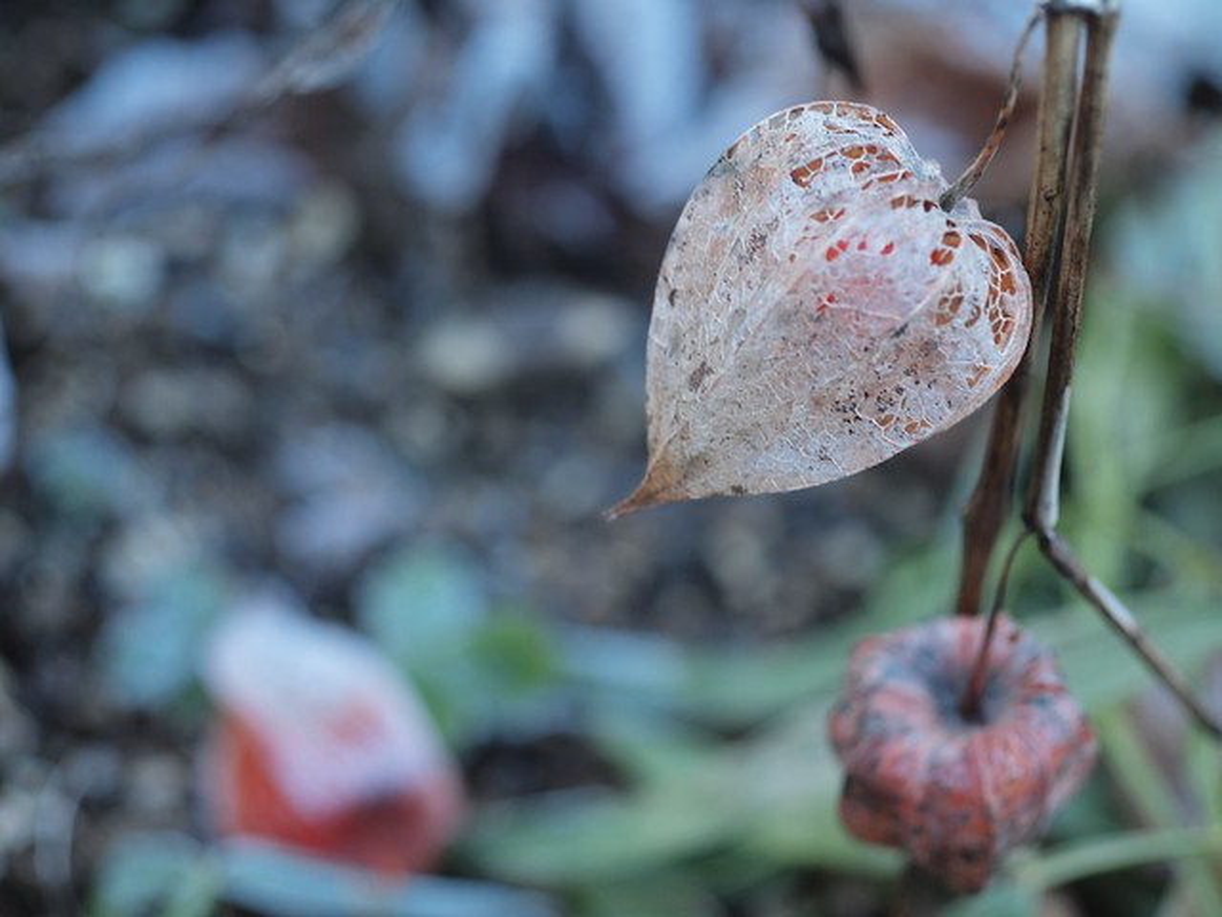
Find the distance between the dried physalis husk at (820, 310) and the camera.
Close to 22.7 cm.
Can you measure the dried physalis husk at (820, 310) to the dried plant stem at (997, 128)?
Roughly 2.6 cm.
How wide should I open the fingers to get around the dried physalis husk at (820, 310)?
Approximately 4.8 cm.
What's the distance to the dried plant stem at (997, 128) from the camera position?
22.4 cm from the camera.
